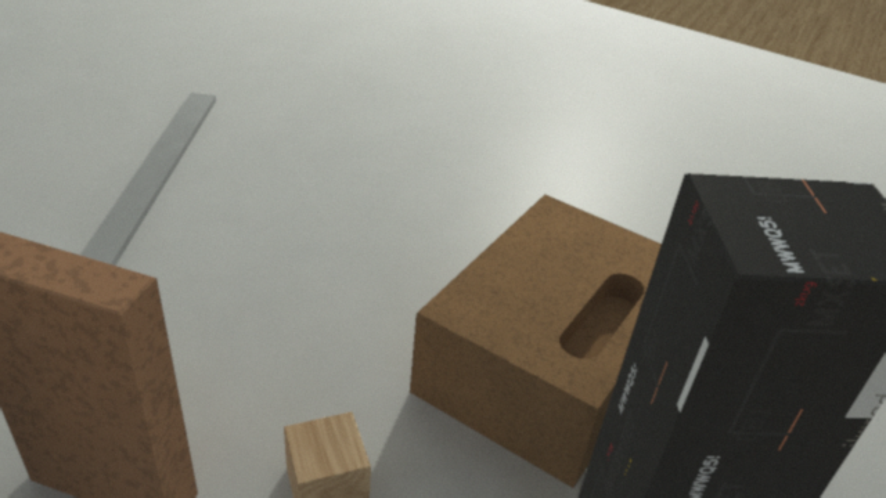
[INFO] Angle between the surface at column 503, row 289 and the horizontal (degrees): 0 deg
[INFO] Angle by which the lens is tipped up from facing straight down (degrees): 51 deg
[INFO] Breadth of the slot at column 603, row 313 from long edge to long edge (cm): 2 centimeters
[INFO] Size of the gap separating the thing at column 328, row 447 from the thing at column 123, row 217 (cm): 15 centimeters
